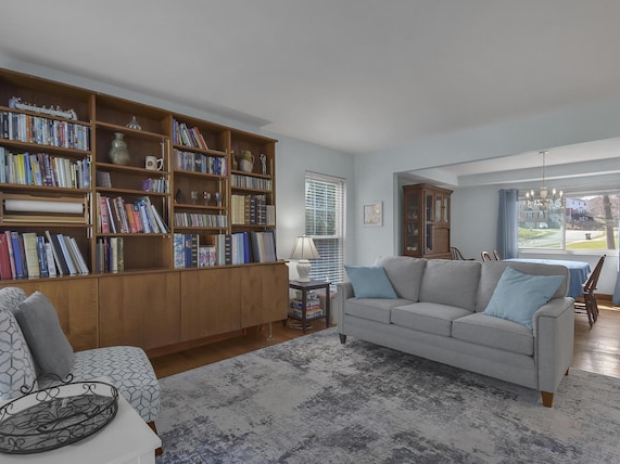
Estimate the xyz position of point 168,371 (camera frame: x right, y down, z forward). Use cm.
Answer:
(-122, 120, 287)

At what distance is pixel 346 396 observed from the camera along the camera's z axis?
8.01 feet

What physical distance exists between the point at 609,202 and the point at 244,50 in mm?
6824

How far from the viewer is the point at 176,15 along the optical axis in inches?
79.0

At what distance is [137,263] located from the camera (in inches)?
124

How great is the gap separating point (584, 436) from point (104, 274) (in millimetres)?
3351

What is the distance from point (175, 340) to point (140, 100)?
229 cm

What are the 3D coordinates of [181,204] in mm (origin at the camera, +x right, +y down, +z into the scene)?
(-1219, -263, 3164)

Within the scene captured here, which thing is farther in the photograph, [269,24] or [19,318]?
[269,24]

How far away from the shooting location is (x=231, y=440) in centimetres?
191

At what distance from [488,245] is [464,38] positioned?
6037mm

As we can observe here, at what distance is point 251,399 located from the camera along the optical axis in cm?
238

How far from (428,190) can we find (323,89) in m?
3.39

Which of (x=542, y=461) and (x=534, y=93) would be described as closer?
(x=542, y=461)

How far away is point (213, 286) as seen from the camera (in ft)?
10.8

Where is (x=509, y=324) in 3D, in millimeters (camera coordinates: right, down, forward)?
(1470, 685, 2545)

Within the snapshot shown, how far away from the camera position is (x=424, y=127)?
13.7ft

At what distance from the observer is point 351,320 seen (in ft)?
11.4

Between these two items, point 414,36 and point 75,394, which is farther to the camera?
point 414,36

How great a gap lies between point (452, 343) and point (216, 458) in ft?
6.33

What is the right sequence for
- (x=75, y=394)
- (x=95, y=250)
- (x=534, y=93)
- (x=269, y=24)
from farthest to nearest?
(x=534, y=93)
(x=95, y=250)
(x=269, y=24)
(x=75, y=394)

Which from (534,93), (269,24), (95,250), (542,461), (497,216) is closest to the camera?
(542,461)

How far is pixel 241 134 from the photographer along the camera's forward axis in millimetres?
3756
